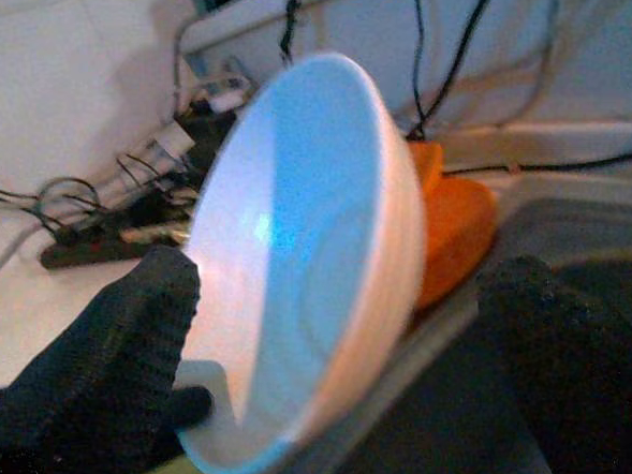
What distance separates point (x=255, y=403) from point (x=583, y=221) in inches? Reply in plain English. The vector from point (x=255, y=403) to point (x=583, y=221) has a length of 10.9 in.
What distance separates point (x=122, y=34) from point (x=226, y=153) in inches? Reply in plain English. The vector from point (x=122, y=34) to point (x=226, y=153) has a length of 25.1 in.
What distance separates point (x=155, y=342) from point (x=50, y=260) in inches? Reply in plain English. The vector from point (x=155, y=342) to point (x=50, y=260) has a length of 25.0 in.
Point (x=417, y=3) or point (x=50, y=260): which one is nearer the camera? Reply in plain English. Between point (x=50, y=260) and point (x=417, y=3), the nearer to the camera turns out to be point (x=417, y=3).
